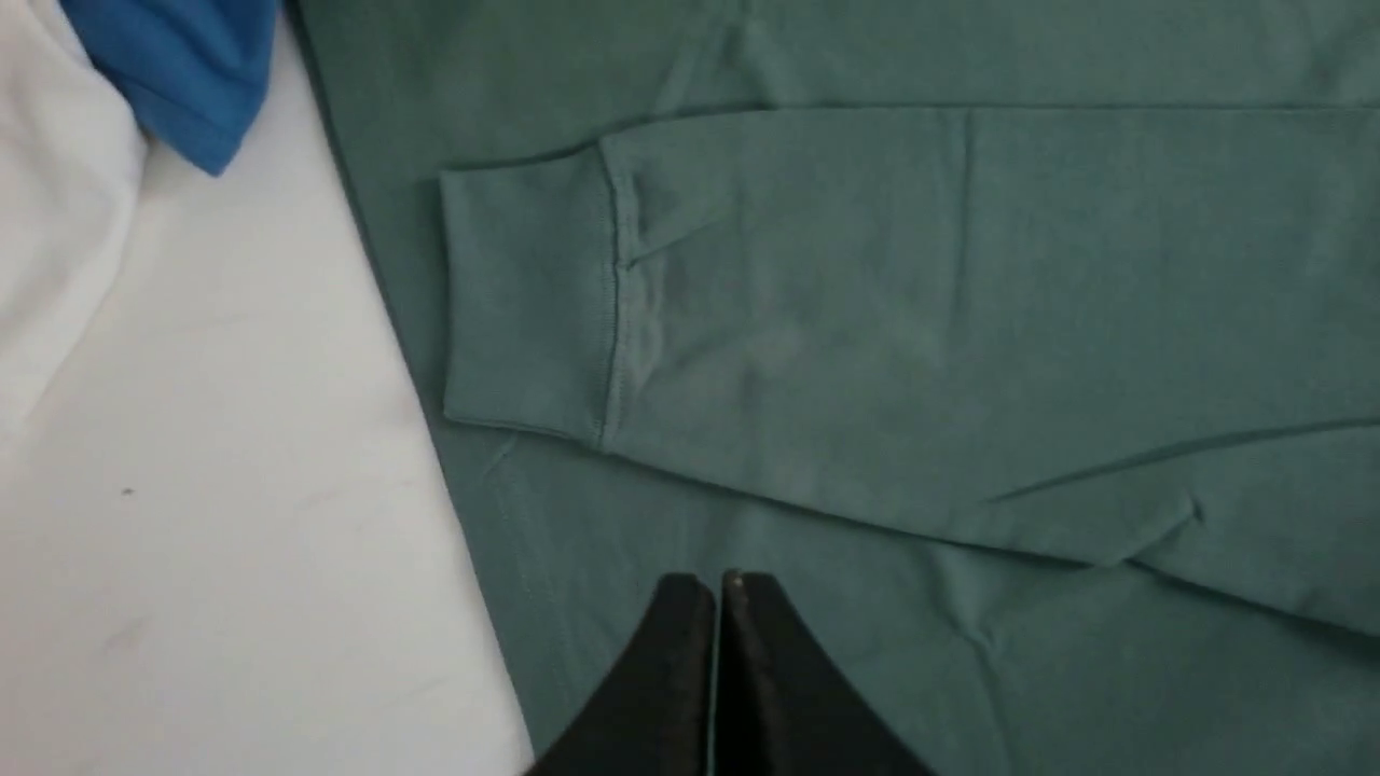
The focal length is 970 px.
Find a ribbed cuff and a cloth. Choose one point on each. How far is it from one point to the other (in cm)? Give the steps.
Ribbed cuff: at (529, 213), depth ≈ 31.7 cm
Cloth: at (946, 257), depth ≈ 31.0 cm
Offset across the image ≈ 13.4 cm
Depth offset = 31.7 - 31.0 = 0.7 cm
Distance = √(offset across the image² + depth offset²) = √(13.4² + 0.7²) = 13.4 cm
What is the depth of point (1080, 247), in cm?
30.5
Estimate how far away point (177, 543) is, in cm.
32.7
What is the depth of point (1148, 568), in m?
0.31
